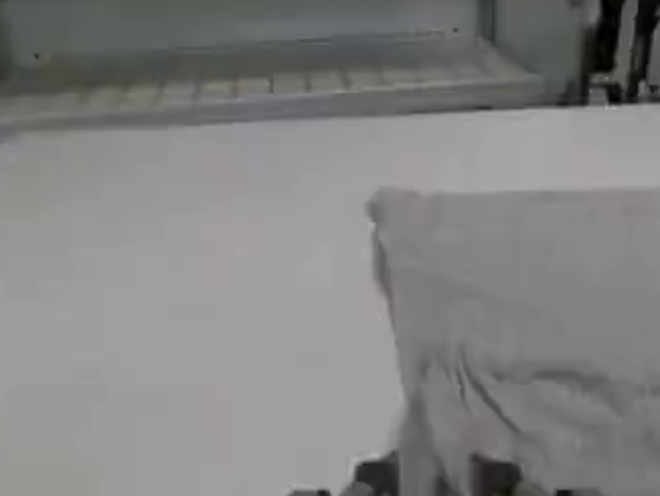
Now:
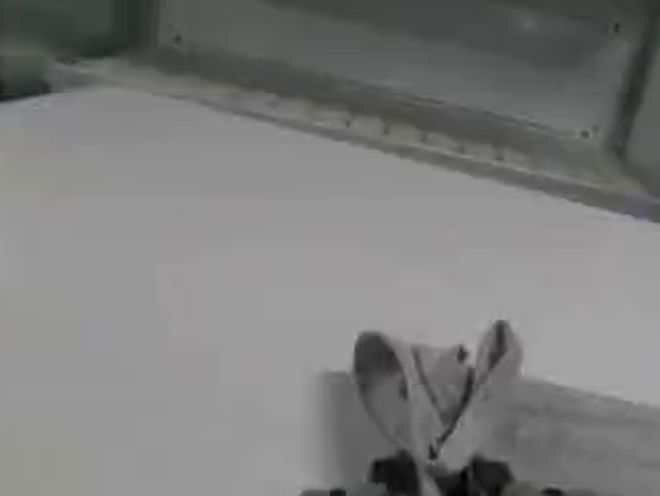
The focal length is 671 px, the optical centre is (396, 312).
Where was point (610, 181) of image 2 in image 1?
[489, 70]
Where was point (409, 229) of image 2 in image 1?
[330, 189]
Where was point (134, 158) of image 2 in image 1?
[74, 205]
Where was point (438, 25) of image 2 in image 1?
out of view
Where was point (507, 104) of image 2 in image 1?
[374, 21]
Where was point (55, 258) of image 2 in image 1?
[63, 316]
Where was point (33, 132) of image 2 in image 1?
out of view
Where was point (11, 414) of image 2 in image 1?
[101, 442]
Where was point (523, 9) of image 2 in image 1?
out of view
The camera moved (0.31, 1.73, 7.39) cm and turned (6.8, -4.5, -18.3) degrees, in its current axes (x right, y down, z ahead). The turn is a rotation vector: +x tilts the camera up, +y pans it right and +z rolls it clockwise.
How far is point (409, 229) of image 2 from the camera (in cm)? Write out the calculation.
Same point in image 1: (330, 189)
Lens distortion: small
Without the rotation = (330, 189) rotated by (-6.8, 4.5, 18.3) degrees = (411, 263)
Parallax in y = 263 - 229 = 34 px
Pixels from centre = 263 - 312 = -49 px
Depth = (focal length * move down - pixels from centre * move ahead) / parallax = (671 * 1.73 - (-49) * 7.39) / 34 = (1160.83 - (-362.11)) / 34 = 1522.94 / 34 = 44.8 cm
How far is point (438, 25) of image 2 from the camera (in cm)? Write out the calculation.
Same point in image 1: out of view, so can't triangulate
Depth by eye: about 123.8 cm
